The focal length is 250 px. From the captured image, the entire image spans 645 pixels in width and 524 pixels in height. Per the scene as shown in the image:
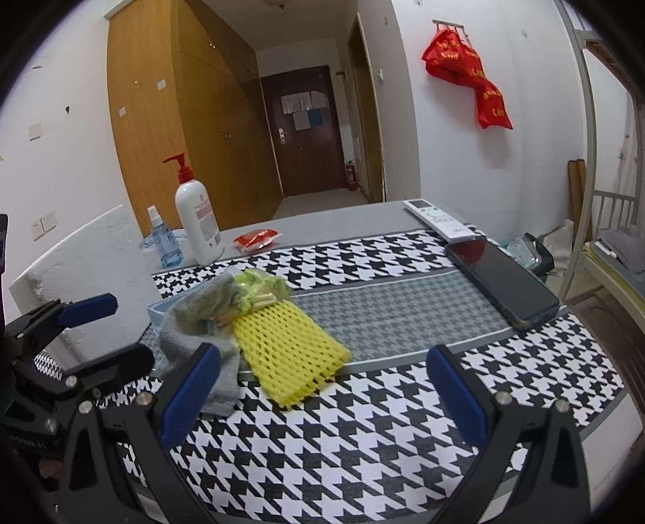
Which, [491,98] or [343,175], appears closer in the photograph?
[491,98]

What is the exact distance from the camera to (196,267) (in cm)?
40.5

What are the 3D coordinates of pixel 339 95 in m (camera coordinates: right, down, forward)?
(0.240, -2.669, 2.976)

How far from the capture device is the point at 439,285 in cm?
25.6

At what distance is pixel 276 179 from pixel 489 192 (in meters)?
3.005

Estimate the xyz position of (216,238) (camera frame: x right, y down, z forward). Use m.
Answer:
(-0.192, -0.066, 0.415)

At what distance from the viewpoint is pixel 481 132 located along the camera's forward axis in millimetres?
998

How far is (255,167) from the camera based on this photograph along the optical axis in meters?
2.515

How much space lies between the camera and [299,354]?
0.192 meters

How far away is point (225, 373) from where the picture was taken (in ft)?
0.561

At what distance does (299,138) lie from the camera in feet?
10.986

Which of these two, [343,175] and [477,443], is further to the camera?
[343,175]

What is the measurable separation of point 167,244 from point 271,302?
1.042 ft

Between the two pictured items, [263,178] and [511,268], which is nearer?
[511,268]

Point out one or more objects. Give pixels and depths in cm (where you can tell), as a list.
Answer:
- phone [502,286]: 21.3 cm
- yellow foam net sleeve [288,355]
- pump bottle [198,226]: 36.5 cm

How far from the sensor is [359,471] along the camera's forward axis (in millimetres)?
116

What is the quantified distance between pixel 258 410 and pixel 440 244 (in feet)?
1.040

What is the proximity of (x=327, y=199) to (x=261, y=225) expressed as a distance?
3.012 metres
